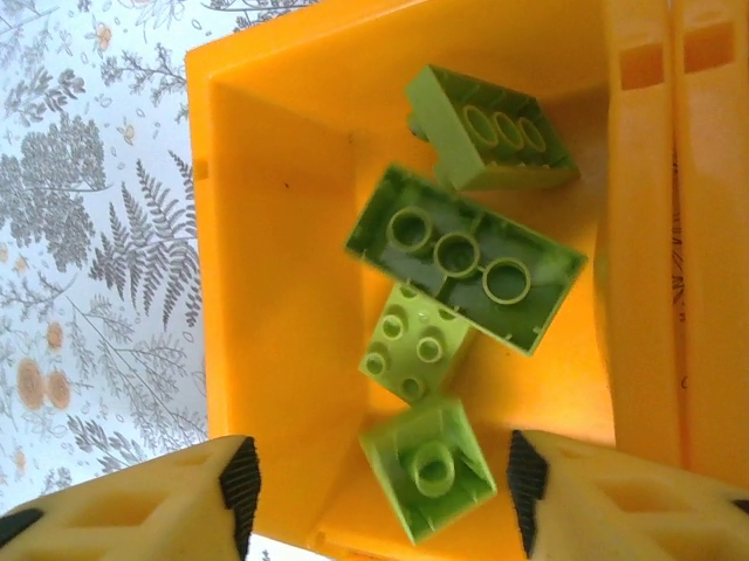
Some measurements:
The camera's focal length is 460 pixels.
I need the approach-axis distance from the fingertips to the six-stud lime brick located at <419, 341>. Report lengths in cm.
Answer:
6.5 cm
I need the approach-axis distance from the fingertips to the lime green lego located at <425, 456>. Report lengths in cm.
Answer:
3.5 cm
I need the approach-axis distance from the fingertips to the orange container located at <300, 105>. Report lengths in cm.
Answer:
9.2 cm
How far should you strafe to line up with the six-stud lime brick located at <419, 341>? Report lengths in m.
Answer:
right 0.014 m
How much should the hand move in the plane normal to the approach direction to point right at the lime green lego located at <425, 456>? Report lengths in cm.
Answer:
right 1.4 cm; down 3.8 cm
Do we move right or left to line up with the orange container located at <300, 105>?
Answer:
left
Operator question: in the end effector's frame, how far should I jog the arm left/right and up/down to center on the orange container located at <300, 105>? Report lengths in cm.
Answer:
left 2.6 cm; up 6.0 cm
